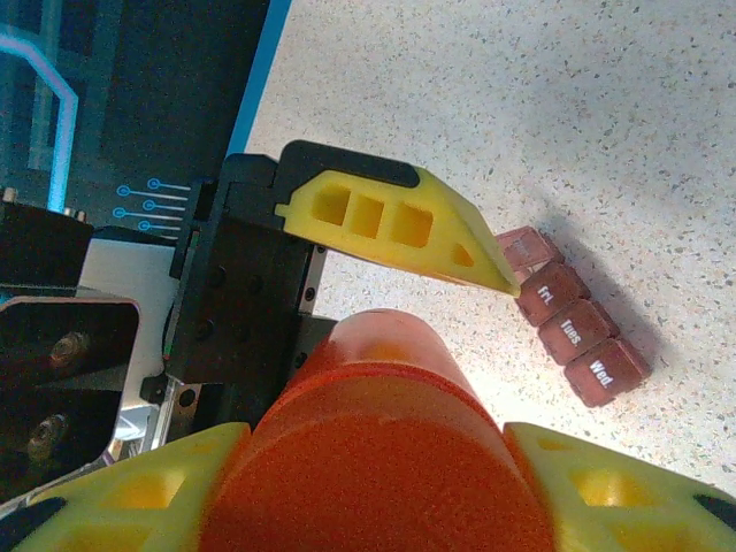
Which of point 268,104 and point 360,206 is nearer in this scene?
point 360,206

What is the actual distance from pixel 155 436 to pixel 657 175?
0.29m

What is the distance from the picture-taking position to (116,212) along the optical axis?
0.67 metres

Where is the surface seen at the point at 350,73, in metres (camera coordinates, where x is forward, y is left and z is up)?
(0.475, 0.021, 0.220)

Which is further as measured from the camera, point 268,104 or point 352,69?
point 268,104

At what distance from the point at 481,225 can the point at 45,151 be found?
658 millimetres

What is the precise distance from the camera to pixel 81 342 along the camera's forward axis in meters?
0.10

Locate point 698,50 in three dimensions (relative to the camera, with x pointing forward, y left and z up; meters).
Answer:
(0.249, -0.184, 0.129)

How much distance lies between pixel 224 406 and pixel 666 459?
0.25 metres

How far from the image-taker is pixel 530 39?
32.5 centimetres

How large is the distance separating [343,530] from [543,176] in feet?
0.99

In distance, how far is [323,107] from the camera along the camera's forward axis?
19.99 inches

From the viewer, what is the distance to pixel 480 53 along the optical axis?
356 millimetres

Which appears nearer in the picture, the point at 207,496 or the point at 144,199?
the point at 207,496

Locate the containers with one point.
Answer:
(572, 330)

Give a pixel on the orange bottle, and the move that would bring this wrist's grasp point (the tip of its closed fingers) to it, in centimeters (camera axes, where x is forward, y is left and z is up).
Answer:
(385, 378), offset (-1.8, -0.1, 1.8)

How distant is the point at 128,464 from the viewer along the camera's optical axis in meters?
0.07

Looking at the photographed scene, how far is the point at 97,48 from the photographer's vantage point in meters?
0.55

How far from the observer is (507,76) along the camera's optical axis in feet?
1.11
